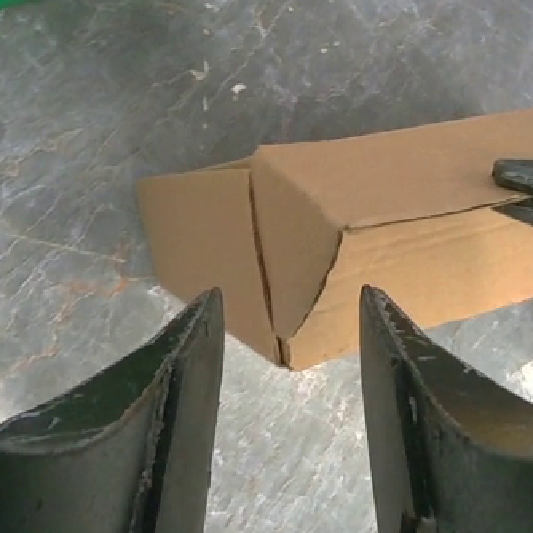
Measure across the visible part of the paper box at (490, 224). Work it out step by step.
Actual size ~ 6.9 cm
Edges: (461, 120), (512, 303)
Apparent size = sqrt((512 - 461)**2 + (303 - 120)**2) = 190 px
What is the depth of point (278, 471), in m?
0.385
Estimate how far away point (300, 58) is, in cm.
39.6
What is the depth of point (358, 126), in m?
0.411
